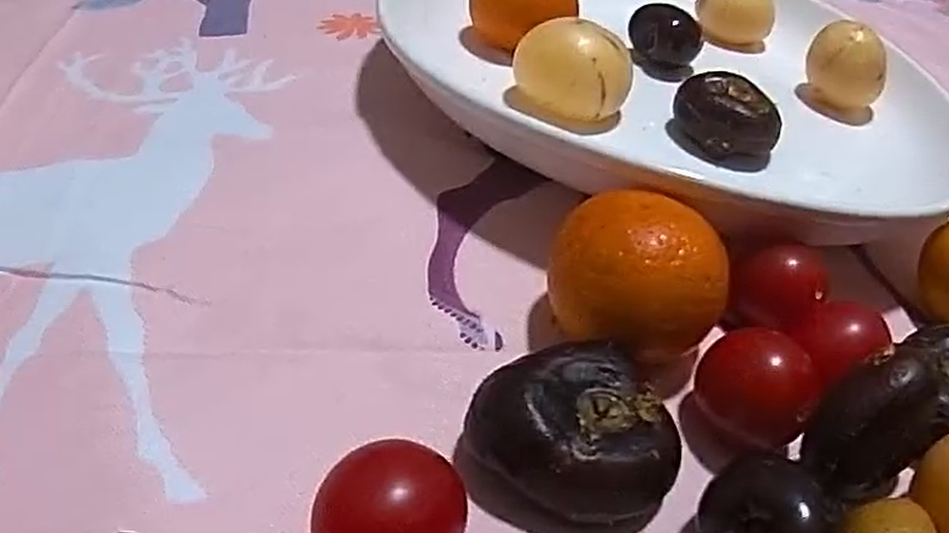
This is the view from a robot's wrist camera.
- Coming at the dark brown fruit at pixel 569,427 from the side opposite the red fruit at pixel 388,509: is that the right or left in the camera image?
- right
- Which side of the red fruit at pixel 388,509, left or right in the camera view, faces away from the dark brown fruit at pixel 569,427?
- left
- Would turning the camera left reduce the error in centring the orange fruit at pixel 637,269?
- no
